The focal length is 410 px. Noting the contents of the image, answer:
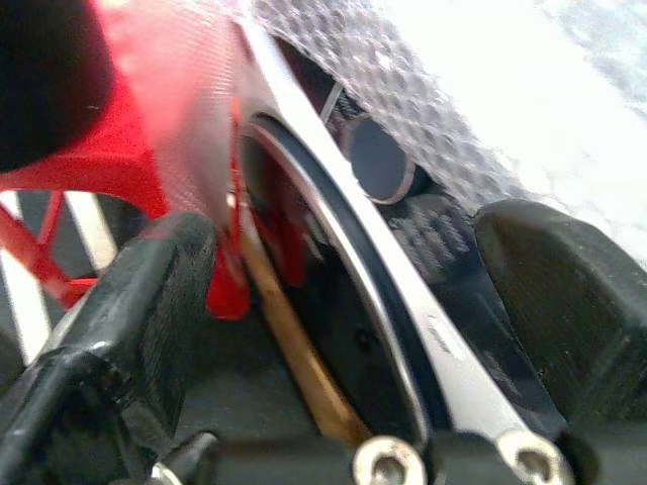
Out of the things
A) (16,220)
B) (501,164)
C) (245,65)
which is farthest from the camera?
(16,220)

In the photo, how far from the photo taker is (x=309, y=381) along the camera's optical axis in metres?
0.677

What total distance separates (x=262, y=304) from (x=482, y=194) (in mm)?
633

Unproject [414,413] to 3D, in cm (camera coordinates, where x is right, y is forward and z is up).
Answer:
(6.2, 27.8, -12.0)

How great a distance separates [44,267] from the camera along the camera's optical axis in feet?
1.957

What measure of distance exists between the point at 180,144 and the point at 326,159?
15.0cm

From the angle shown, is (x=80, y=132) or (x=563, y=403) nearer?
(x=563, y=403)

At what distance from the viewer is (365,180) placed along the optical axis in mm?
241

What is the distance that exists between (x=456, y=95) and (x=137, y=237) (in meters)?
0.098

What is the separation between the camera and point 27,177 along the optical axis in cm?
34.5

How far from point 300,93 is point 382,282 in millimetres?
140

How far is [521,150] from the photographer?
0.380 feet

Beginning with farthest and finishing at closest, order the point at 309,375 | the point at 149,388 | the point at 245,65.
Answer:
the point at 309,375 → the point at 245,65 → the point at 149,388

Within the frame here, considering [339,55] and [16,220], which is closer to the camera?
[339,55]

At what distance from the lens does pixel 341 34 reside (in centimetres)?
16.0

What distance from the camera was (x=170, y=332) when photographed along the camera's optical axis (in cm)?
6.7

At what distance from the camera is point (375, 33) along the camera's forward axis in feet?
0.466

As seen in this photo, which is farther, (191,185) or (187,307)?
(191,185)

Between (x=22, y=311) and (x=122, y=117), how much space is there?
52.1 cm

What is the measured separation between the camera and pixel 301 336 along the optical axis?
2.277 ft

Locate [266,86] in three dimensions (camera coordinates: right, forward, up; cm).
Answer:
(-4.5, 32.3, 12.0)

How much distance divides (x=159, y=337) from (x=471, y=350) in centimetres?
18.7

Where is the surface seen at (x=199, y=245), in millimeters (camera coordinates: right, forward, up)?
(-25, 84, -2)
